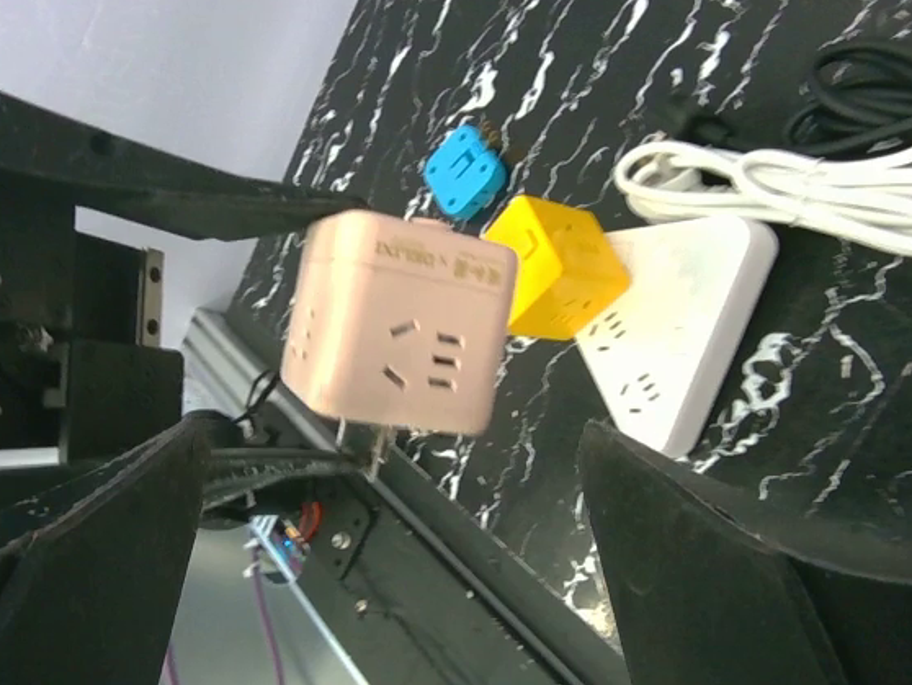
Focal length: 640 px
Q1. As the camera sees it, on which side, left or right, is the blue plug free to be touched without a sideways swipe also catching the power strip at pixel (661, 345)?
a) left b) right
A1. a

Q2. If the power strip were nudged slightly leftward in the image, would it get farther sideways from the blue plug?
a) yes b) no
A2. b

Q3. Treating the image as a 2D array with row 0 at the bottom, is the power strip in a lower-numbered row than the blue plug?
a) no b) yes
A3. b

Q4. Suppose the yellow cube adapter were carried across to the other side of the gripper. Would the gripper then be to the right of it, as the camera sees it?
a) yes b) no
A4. a

